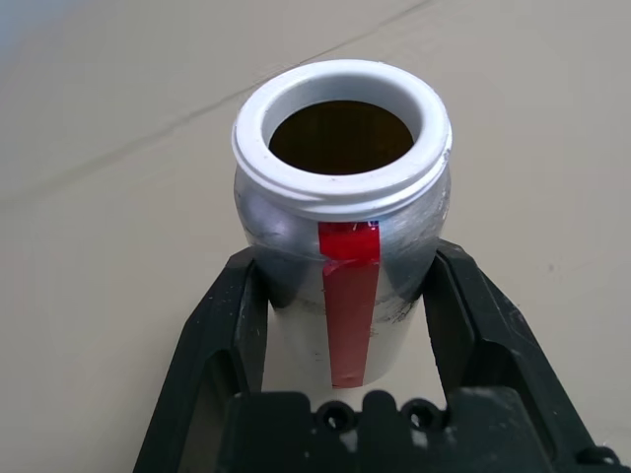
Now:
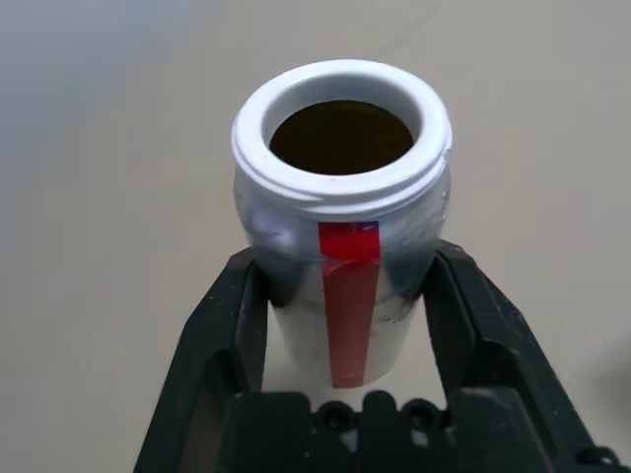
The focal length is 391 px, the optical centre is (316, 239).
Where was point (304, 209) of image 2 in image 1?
moved
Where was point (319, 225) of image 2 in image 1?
moved
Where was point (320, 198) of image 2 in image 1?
moved
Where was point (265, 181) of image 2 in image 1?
moved
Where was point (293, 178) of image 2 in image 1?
moved
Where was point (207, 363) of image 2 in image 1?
on the gripper
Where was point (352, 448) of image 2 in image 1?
on the gripper
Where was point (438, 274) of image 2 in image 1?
on the gripper
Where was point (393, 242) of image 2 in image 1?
moved
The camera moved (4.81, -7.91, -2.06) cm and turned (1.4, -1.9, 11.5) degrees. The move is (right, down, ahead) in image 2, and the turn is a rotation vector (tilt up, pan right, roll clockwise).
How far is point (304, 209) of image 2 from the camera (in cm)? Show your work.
Same point in image 1: it moved, so can't triangulate
Estimated depth ~ 7.7 cm
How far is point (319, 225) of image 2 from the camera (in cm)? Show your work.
Same point in image 1: it moved, so can't triangulate
Estimated depth ~ 8.0 cm
